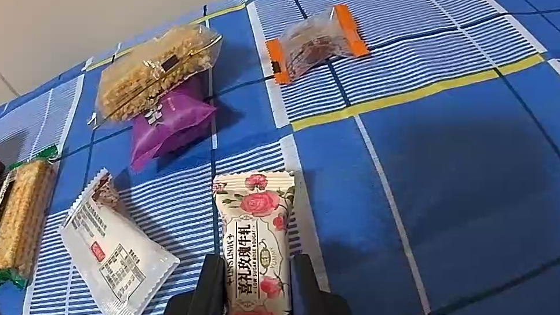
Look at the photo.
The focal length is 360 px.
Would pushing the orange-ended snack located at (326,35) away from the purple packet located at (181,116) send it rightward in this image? yes
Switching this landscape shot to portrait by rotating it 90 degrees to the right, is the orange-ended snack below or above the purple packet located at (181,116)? below
